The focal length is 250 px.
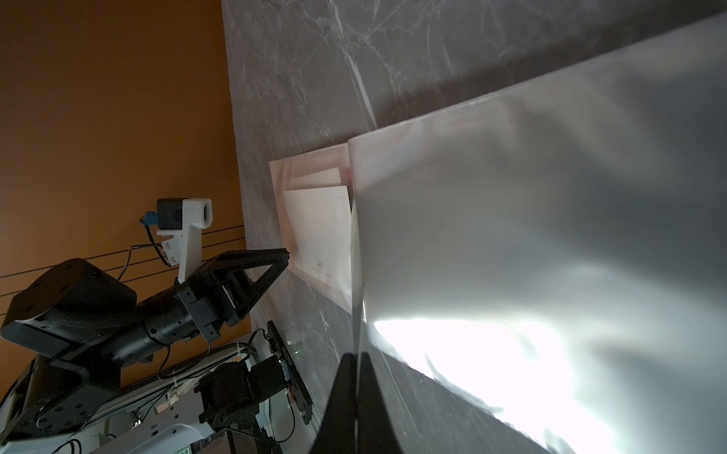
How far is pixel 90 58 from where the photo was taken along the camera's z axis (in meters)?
0.406

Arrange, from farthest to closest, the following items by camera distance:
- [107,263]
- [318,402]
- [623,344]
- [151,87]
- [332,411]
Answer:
[107,263] > [151,87] > [318,402] > [623,344] > [332,411]

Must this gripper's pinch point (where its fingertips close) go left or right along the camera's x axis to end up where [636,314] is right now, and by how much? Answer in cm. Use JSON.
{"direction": "right", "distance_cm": 9.4}

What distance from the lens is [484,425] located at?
0.157 m

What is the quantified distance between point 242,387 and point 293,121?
0.433 meters

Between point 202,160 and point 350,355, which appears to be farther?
point 202,160

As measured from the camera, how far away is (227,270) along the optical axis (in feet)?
0.910

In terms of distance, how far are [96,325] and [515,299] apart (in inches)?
13.21

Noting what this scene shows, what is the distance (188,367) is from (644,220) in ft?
3.145

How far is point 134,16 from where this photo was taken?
414 millimetres

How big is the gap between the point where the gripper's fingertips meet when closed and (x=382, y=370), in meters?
0.167

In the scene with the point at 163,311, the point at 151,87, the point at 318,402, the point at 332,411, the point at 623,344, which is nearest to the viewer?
the point at 332,411

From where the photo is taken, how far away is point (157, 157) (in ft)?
1.653

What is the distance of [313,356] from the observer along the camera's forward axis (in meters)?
0.393

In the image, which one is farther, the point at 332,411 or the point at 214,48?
the point at 214,48

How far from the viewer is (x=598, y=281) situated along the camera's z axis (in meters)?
0.091

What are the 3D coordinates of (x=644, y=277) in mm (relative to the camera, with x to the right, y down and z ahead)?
(93, 17, 82)

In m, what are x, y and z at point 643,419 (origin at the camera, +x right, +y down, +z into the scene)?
(0.100, 0.064, 0.089)

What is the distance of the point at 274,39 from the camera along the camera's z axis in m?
0.299

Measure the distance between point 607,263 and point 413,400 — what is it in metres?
0.179

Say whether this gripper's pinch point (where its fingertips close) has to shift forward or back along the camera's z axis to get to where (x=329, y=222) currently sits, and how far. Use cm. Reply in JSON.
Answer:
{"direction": "forward", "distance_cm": 14.9}

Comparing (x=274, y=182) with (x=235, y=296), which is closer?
(x=235, y=296)

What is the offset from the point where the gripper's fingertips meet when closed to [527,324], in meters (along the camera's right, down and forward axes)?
(0.074, -0.009, 0.015)

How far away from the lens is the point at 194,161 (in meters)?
0.542

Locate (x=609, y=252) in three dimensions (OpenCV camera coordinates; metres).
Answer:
(0.087, 0.010, 0.087)

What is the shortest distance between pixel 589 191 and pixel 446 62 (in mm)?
90

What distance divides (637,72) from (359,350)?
0.268 meters
